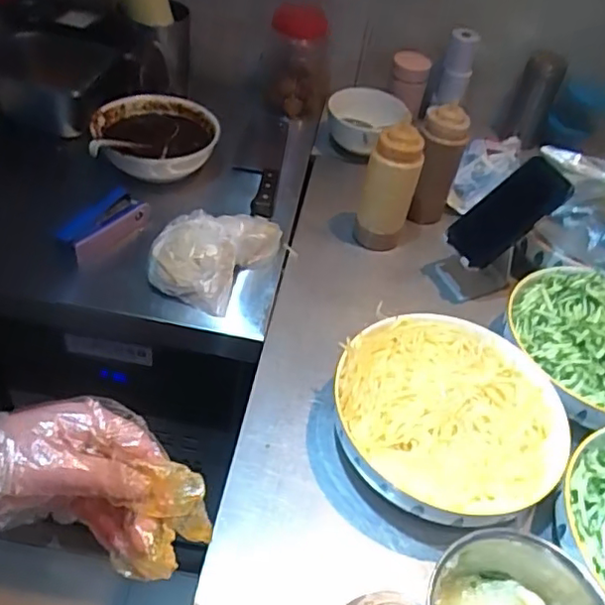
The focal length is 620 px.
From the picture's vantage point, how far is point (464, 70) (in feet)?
3.604

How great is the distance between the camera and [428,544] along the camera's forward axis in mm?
570

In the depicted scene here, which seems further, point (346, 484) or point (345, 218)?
point (345, 218)

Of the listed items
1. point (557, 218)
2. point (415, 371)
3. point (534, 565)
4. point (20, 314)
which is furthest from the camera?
point (557, 218)

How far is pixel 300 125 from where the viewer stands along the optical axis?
1.092 metres

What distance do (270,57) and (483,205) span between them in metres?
0.496

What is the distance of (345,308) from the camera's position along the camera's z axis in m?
0.795

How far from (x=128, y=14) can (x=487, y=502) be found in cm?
84.5

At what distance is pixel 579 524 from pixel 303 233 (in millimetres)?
522

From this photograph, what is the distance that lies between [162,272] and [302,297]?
0.641ft

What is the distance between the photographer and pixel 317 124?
107.1 centimetres

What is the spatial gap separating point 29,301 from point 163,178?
0.906 feet

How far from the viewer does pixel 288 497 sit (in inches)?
23.17

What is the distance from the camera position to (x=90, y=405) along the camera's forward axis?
0.371 meters

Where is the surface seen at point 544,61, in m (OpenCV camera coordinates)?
(0.424, -0.422, 1.080)

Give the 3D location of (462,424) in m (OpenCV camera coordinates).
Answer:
(0.152, 0.117, 0.586)

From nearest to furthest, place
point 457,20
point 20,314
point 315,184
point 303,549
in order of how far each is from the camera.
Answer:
1. point 303,549
2. point 20,314
3. point 315,184
4. point 457,20

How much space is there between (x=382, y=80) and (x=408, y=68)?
0.055 meters

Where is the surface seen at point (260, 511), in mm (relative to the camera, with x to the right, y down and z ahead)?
(-39, 195, 574)

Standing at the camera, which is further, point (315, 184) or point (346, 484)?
point (315, 184)

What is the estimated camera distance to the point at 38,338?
2.527 ft

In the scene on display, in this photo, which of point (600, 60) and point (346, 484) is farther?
point (600, 60)

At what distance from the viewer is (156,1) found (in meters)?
0.894
